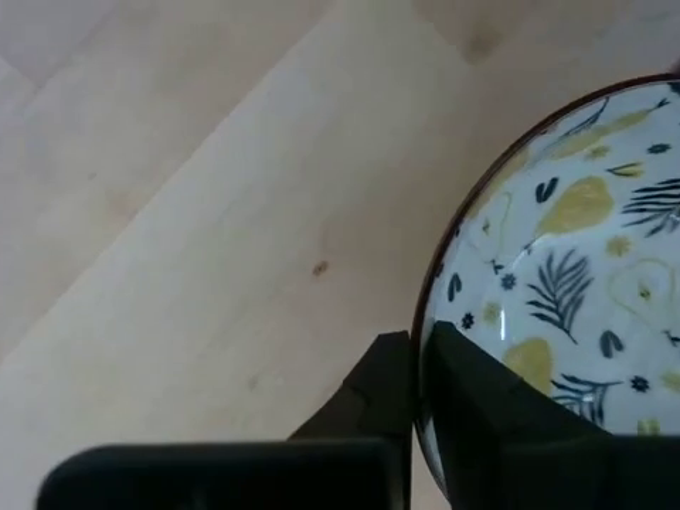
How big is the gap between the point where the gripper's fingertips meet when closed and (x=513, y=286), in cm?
3.5

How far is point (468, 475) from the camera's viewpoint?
2.74 inches

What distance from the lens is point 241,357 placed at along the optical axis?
0.522 feet

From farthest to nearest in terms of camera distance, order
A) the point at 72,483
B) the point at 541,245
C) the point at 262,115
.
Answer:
the point at 262,115 → the point at 541,245 → the point at 72,483

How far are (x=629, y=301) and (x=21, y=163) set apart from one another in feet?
0.615

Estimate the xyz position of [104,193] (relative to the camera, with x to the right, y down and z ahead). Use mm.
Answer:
(-75, -20, 150)

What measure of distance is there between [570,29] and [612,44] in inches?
0.58

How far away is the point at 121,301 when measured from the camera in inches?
6.16

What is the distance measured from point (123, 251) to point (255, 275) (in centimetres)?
4.3

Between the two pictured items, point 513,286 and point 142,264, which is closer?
point 513,286

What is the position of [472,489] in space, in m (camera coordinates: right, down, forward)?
(0.020, 0.036, 0.069)

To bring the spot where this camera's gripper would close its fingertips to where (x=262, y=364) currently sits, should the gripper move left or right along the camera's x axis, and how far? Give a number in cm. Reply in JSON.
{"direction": "left", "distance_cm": 4.4}

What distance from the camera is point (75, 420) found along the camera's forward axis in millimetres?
164

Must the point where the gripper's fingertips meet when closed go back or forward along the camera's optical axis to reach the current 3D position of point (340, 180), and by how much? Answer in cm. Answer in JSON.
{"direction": "forward", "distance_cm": 4.0}

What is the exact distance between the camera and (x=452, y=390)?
0.077 meters

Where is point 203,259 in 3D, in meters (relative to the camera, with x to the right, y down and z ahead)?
(-0.044, 0.002, 0.153)

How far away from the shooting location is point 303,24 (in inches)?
5.49

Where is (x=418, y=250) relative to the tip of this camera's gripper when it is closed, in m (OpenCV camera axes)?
(0.009, -0.022, 0.043)

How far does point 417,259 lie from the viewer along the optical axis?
0.151m

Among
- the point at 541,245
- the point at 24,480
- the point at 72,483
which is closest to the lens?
the point at 72,483

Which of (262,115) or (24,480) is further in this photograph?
(24,480)

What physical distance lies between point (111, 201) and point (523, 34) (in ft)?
0.459

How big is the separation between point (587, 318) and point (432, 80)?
0.278 feet

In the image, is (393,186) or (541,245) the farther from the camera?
(393,186)

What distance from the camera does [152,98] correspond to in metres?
0.144

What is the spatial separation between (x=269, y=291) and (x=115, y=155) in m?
0.064

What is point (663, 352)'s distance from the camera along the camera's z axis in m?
0.123
